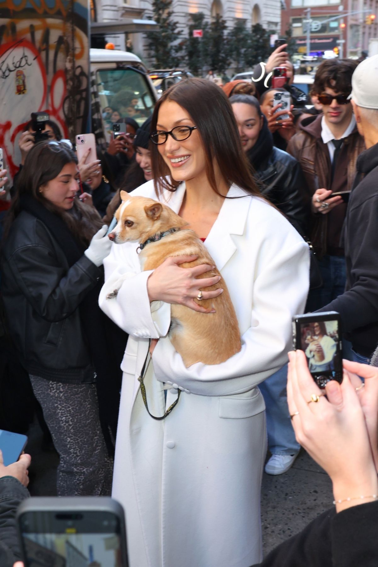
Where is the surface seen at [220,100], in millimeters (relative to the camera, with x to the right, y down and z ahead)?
(120, -683, 2119)

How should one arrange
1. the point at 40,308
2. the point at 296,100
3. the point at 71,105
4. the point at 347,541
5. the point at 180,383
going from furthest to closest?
1. the point at 296,100
2. the point at 71,105
3. the point at 40,308
4. the point at 180,383
5. the point at 347,541

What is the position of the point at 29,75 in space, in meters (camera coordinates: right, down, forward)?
(-1.19, -1.55, 4.21)

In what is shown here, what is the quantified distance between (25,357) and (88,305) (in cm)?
44

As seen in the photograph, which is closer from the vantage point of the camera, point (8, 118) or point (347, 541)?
point (347, 541)

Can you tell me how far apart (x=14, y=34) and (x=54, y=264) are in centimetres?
202

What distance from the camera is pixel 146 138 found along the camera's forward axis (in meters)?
4.01

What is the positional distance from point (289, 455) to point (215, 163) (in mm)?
2520

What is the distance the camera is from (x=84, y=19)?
15.8 ft

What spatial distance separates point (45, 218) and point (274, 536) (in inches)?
89.1

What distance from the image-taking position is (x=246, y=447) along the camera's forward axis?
82.2 inches

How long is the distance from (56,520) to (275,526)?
113 inches

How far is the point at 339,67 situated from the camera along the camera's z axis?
406 cm

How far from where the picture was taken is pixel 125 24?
809cm

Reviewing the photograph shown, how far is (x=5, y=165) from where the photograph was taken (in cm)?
403

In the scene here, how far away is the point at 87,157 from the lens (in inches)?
180

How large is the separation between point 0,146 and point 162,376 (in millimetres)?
2578

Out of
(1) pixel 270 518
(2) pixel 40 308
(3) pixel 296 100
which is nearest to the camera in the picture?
(2) pixel 40 308

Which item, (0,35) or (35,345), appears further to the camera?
(0,35)

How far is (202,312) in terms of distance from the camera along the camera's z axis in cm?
211

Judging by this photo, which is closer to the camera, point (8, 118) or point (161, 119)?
point (161, 119)

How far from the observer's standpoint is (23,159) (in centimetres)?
423

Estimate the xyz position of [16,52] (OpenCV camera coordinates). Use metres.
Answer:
(-1.23, -1.64, 4.02)
